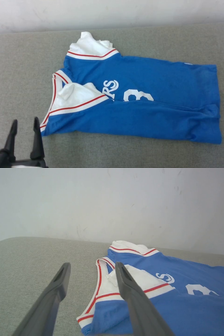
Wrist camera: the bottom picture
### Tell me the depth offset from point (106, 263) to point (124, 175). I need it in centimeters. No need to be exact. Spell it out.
Twelve centimetres.

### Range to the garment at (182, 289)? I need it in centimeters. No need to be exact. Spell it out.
Twenty-eight centimetres.

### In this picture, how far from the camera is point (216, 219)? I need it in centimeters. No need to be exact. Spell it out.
Fifty-seven centimetres.

